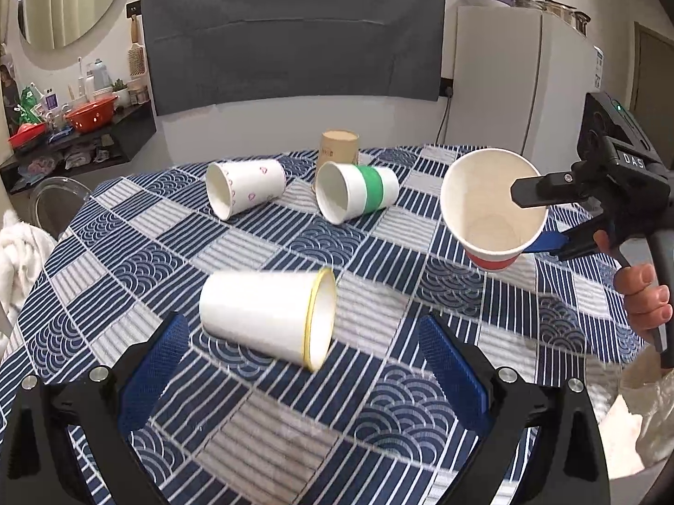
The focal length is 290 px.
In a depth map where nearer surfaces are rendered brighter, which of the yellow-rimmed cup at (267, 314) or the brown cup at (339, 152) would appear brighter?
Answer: the yellow-rimmed cup
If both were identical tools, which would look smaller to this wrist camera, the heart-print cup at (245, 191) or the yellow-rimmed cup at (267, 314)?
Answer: the heart-print cup
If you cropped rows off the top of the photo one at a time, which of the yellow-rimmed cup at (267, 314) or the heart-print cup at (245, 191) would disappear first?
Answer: the heart-print cup
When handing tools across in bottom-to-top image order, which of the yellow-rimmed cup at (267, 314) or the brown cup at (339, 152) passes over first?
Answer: the yellow-rimmed cup
